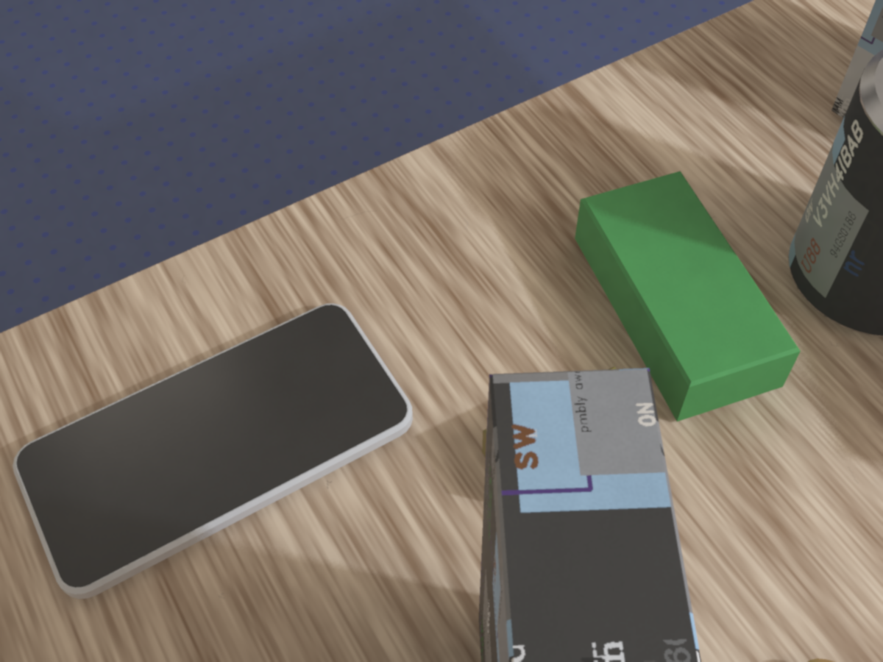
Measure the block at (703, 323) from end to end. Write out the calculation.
True span ≈ 10.8 cm
Edges: (627, 186), (745, 399)
Apparent span = √((745 - 627)² + (399 - 186)²) = 244 px
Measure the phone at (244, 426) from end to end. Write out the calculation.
True span ≈ 15.2 cm
Edges: (36, 531), (381, 359)
Apparent span = √((381 - 36)² + (531 - 359)²) = 385 px
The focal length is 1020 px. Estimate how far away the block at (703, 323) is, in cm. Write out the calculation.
Distance = focal length · true span / apparent span = 1020 · 10.8 / 244 = 45.1 cm
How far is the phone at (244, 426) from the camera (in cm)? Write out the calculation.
Distance = focal length · true span / apparent span = 1020 · 15.2 / 385 = 40.3 cm
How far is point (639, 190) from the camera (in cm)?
45.8
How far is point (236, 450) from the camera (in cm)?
41.1
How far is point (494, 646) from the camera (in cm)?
25.9
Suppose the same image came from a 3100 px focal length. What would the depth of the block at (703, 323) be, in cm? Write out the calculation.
Distance = focal length · true span / apparent span = 3100 · 10.8 / 244 = 137.2 cm
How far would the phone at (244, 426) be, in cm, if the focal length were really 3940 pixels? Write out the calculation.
Distance = focal length · true span / apparent span = 3940 · 15.2 / 385 = 155.6 cm
